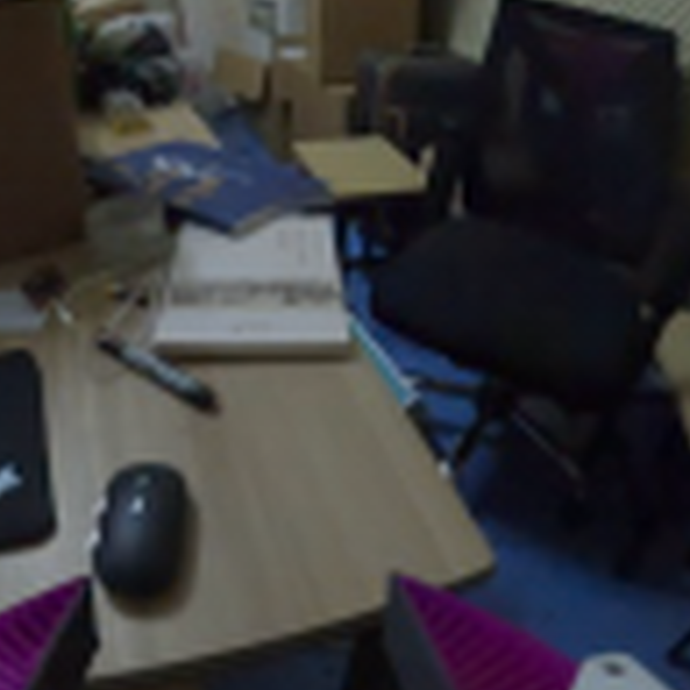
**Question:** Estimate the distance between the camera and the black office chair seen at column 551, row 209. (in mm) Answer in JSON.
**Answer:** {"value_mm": 1306}

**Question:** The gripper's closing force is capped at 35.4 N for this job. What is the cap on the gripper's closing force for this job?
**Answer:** The closing force is capped at 35.4 N.

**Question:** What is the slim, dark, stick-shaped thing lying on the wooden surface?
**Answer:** It looks like a pen or marker.

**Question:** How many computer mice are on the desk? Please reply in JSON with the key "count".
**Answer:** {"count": 1}

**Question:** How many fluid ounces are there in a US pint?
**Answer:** There are 16 US fluid ounces in a US pint.

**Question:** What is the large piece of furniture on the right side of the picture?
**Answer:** A black office chair

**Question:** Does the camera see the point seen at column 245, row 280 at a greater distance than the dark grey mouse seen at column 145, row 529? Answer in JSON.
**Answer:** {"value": true}

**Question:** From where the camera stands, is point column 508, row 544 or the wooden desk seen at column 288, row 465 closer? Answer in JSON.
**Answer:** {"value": "wooden desk seen at column 288, row 465"}

